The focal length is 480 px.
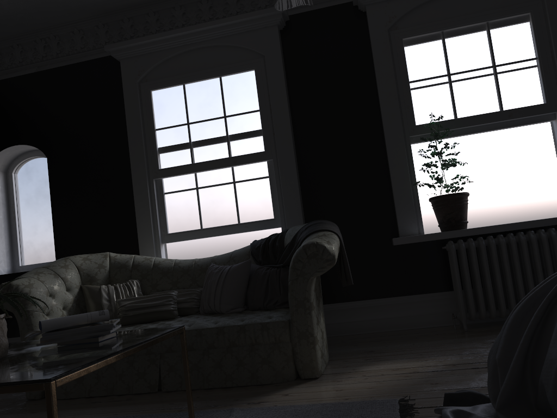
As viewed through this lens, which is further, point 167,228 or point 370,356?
point 167,228

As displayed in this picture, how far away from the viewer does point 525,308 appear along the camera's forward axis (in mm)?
2234

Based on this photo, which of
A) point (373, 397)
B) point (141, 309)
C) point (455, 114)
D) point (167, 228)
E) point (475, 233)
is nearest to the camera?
point (373, 397)

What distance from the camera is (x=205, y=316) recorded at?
3999 millimetres

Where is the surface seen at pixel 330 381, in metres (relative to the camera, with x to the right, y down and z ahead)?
(0.35, 1.08, 3.21)

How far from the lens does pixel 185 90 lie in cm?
535

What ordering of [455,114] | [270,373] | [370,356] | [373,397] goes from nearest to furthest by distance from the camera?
[373,397] < [270,373] < [370,356] < [455,114]

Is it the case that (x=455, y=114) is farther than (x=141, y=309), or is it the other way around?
(x=455, y=114)

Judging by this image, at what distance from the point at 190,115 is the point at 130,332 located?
10.8 feet

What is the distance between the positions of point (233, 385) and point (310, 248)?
1.10m

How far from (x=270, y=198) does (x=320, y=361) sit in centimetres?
218

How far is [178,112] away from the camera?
5.36m

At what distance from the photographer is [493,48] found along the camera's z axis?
4.73m

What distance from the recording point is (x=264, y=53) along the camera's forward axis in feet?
16.9

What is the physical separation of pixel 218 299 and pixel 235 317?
362mm

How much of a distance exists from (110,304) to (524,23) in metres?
4.72

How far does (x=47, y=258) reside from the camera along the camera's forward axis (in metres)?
6.05

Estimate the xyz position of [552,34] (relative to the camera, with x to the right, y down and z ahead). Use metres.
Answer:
(2.60, -1.75, 4.58)

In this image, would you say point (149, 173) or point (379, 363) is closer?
point (379, 363)

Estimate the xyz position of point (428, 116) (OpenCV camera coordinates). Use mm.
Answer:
(1498, -1024, 4822)

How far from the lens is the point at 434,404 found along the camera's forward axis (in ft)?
8.23

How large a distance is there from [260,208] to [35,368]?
3534 mm

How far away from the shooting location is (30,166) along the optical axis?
6.18 m
